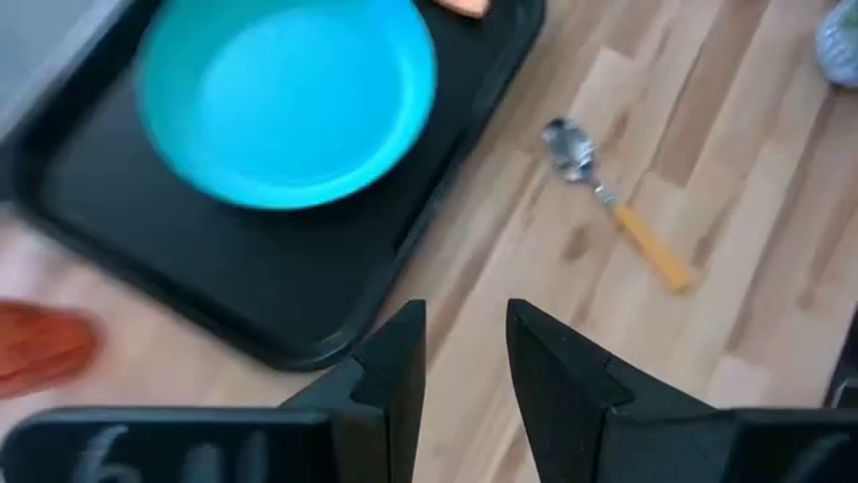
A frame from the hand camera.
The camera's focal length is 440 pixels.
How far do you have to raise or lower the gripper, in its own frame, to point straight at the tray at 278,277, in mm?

down: 100 millimetres

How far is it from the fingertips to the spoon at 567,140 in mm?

roughly 348 millimetres

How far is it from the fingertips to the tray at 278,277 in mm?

roughly 305 millimetres

